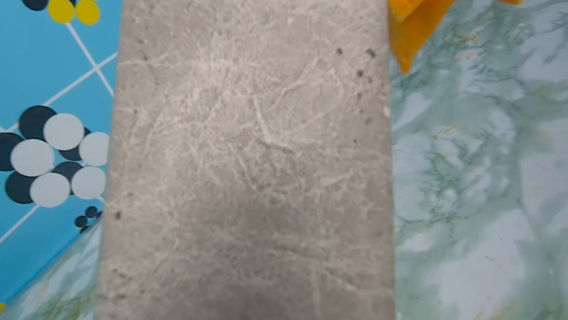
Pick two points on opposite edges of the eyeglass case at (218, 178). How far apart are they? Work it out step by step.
True span ≈ 6.3 cm
Edges: (109, 178), (392, 178)
Apparent span = 392 - 109 = 283 px
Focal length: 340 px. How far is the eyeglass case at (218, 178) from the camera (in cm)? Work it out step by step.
Depth = focal length · true span / apparent span = 340 · 6.3 / 283 = 7.6 cm
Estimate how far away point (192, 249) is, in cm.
7.3
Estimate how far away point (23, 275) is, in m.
0.548
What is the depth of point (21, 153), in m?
0.499
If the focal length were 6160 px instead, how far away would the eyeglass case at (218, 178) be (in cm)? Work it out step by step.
Depth = focal length · true span / apparent span = 6160 · 6.3 / 283 = 137.1 cm
